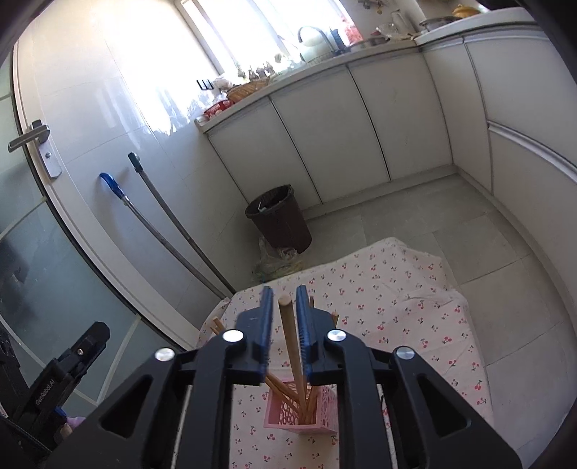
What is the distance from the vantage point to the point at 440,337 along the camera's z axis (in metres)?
0.276

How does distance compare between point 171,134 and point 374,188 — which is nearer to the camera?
point 171,134

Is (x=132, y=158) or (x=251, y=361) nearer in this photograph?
(x=251, y=361)

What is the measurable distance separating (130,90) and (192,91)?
48.6 cm

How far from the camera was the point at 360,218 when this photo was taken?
1.097m

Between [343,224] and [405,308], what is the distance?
31.86 inches

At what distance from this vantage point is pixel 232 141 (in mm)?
1063

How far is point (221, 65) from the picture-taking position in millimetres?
1326

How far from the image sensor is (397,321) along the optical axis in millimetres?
339

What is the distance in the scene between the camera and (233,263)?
1003 mm

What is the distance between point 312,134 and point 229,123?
0.427 m

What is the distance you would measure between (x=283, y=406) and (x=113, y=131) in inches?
35.62

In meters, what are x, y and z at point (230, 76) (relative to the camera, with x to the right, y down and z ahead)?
(-0.409, -1.224, 1.317)

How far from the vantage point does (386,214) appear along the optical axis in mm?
1023

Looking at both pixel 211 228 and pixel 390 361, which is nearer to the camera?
pixel 390 361

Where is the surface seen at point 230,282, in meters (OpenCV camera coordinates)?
(-0.235, 0.193, 0.947)

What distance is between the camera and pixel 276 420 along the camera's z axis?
0.747 ft

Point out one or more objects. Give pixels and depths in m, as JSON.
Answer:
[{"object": "chopstick", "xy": [290, 343], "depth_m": 0.126}]
